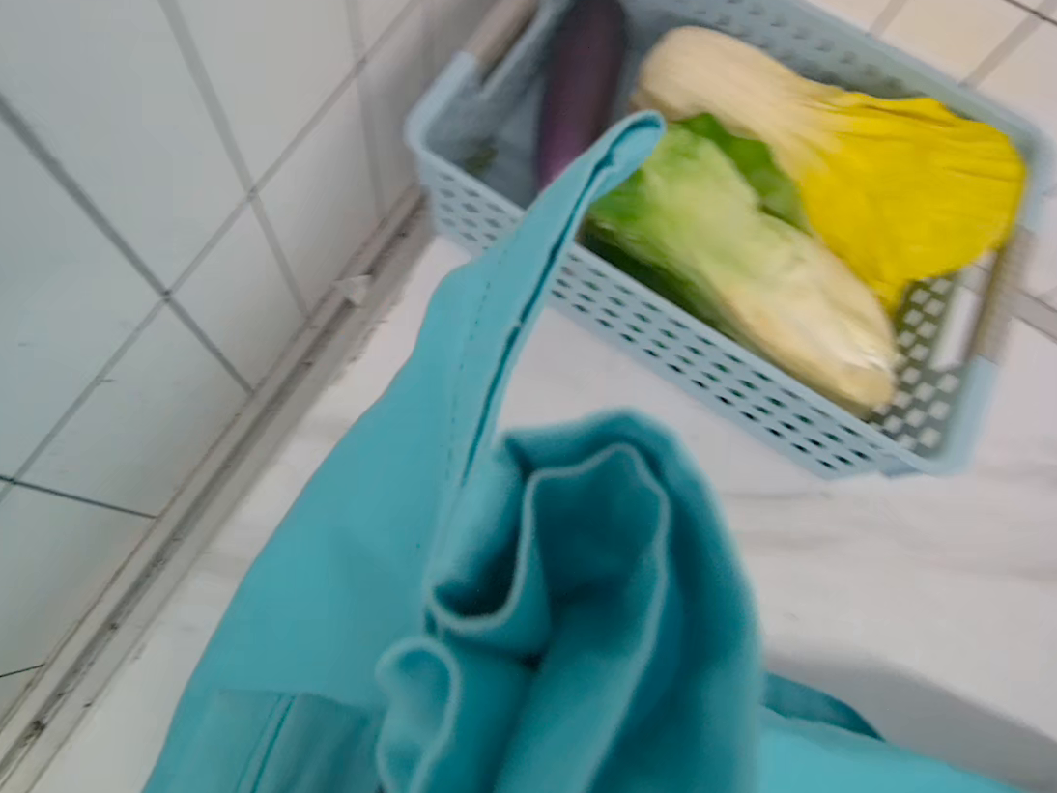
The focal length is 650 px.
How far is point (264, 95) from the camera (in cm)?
27.3
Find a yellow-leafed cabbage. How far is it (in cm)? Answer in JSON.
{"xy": [905, 175], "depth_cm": 32.0}
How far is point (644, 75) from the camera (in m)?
0.39
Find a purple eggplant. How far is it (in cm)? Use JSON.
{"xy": [589, 34], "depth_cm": 40.5}
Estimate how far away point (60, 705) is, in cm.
33.8
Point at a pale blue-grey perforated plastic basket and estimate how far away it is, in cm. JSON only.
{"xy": [473, 115], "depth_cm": 38.0}
